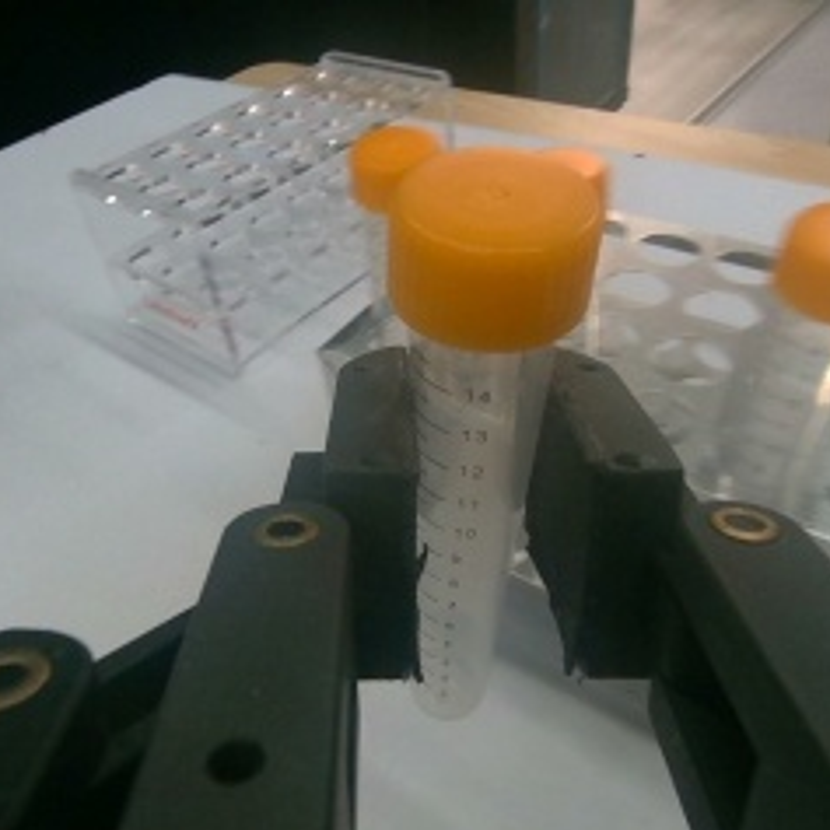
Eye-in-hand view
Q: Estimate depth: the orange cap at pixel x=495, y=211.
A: 0.063 meters
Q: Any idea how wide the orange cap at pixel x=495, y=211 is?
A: 0.018 meters
